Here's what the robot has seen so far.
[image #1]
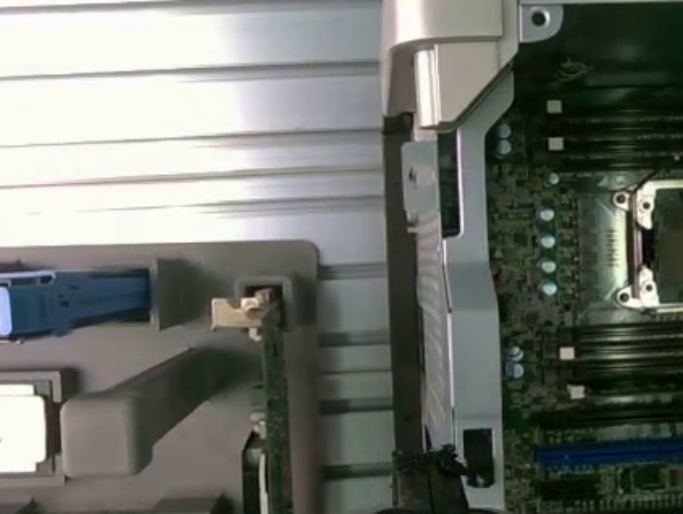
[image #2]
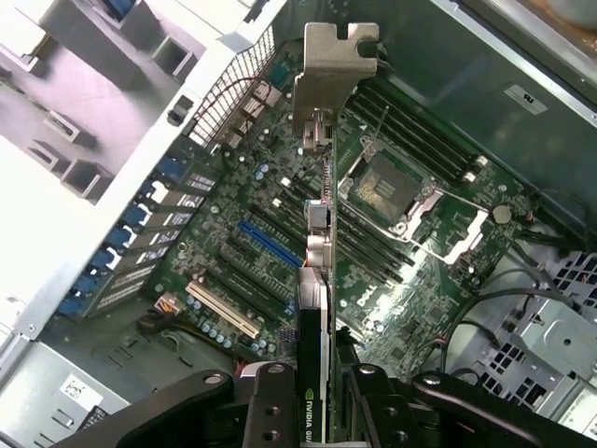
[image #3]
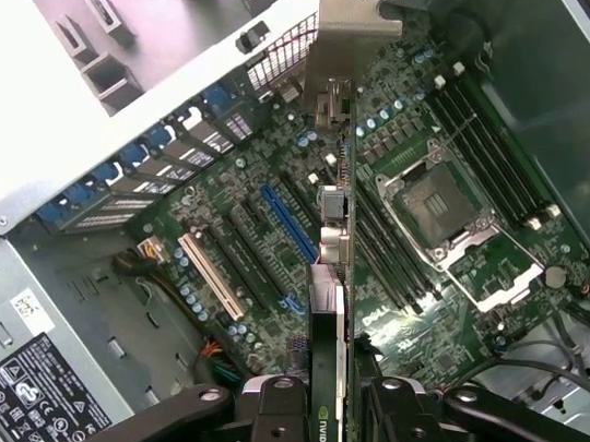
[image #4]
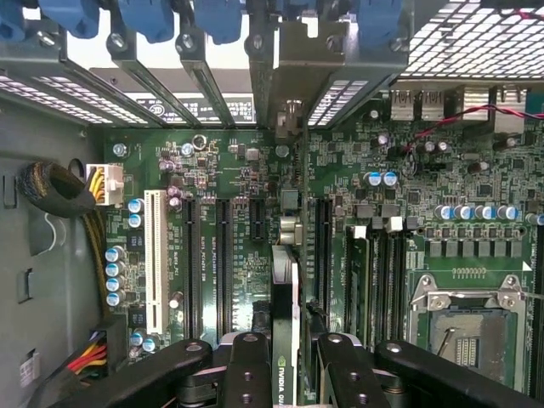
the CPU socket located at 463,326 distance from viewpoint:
21.4 cm.
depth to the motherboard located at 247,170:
20.8 cm.
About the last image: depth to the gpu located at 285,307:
13.0 cm.
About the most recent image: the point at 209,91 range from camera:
13.5 cm.
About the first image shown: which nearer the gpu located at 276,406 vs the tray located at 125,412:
The tray.
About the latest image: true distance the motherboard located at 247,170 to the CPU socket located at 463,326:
17.1 cm.
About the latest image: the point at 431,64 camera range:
15.1 cm.
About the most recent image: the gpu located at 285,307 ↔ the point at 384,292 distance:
10.6 cm.
